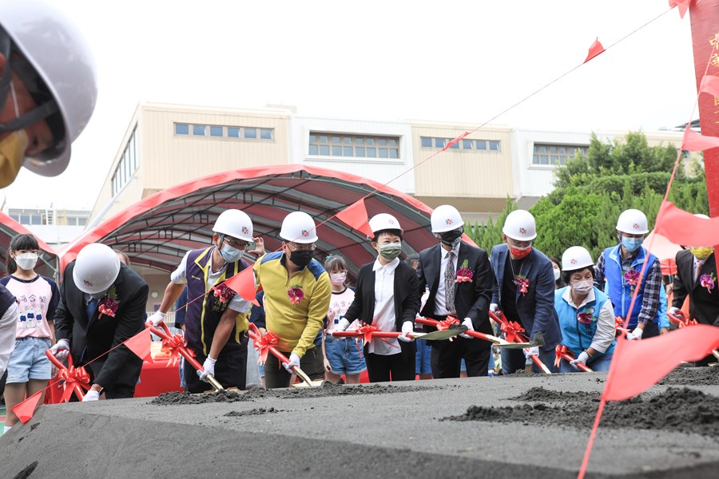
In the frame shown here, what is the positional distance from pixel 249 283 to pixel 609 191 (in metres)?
22.7

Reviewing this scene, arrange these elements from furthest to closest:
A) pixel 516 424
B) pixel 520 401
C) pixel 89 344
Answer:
pixel 89 344, pixel 520 401, pixel 516 424

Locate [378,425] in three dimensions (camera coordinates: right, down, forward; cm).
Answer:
(5, 48, 201)

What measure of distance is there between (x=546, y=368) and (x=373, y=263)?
61.8 inches

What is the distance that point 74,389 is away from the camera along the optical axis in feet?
16.4

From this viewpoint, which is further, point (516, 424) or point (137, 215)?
point (137, 215)

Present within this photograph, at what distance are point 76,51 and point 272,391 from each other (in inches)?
97.2

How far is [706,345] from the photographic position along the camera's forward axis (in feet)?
5.94

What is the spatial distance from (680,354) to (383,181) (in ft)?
102

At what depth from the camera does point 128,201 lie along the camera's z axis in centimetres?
3294

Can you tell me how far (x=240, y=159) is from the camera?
3097 cm

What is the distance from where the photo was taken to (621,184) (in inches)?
1015

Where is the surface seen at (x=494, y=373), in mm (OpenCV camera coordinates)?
(1420, 1412, 8195)

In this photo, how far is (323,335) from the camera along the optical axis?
6.92 metres

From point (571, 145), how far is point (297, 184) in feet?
84.6

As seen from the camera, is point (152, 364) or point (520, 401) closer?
point (520, 401)

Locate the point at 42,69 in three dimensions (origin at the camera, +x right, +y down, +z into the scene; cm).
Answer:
(-77, -41, 188)

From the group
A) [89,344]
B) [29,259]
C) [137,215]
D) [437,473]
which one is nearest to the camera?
[437,473]

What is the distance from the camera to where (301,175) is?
12.4 metres

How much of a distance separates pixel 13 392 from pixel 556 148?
111 ft

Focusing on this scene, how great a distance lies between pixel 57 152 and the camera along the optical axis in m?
2.08

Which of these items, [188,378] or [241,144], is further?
[241,144]

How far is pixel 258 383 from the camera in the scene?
8031mm
